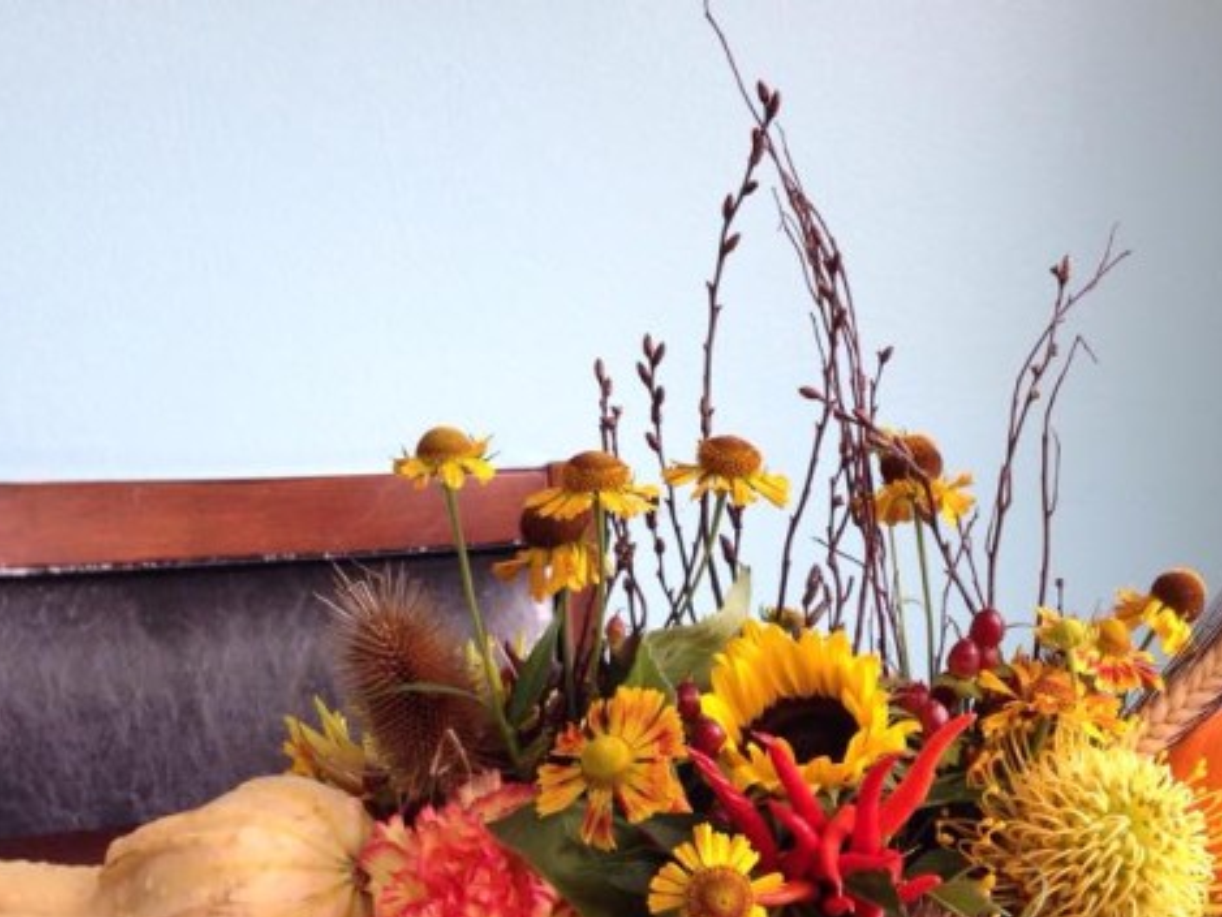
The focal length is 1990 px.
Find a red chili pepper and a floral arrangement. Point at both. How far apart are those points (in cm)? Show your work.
Red chili pepper: pixel (921, 777), depth: about 60.6 cm
Floral arrangement: pixel (824, 790), depth: about 62.5 cm
Offset across the image: about 2.9 cm
Depth offset = 62.5 - 60.6 = 1.9 cm
Distance = sqrt(offset across the image^2 + depth offset^2) = sqrt(2.9^2 + 1.9^2) = 3.5 cm
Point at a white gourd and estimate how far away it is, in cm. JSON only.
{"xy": [162, 897], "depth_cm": 61.6}
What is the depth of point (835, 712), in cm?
64.6
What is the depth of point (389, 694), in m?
0.65
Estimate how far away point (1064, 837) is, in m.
0.63
